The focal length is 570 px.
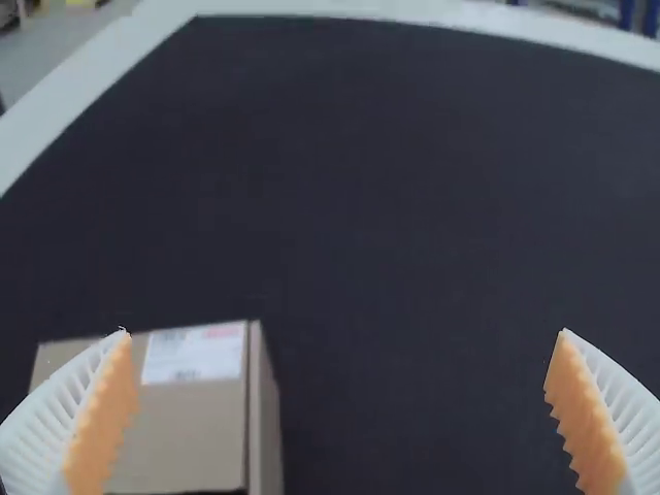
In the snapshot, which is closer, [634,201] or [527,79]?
[634,201]

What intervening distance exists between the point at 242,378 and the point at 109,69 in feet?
2.625

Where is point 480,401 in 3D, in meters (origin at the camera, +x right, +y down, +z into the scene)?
(0.111, 0.111, 0.421)

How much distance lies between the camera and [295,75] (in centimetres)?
79.8

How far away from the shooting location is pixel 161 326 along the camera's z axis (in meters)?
0.498

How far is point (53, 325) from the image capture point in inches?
19.97

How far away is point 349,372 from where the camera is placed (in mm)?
450

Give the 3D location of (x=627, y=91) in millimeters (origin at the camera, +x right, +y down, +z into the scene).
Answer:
(442, -257, 723)

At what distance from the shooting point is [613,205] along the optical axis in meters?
0.558

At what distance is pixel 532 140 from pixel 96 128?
616mm

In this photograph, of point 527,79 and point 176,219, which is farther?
point 527,79

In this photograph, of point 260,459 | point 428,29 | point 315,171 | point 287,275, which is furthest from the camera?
point 428,29

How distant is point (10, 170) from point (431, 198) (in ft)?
2.021

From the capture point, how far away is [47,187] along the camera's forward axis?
67.7cm

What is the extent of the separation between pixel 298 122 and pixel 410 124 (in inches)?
5.61

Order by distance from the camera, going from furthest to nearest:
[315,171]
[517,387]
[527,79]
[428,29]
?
[428,29] > [527,79] > [315,171] > [517,387]

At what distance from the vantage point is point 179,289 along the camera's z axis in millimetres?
527

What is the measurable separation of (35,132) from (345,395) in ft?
2.278

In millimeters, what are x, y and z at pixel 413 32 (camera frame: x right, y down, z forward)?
(125, -380, 876)

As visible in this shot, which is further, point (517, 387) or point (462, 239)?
point (462, 239)

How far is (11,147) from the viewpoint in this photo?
0.769m

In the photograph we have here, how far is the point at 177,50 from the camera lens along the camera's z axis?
92.8 centimetres

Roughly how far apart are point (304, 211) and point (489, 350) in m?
0.242
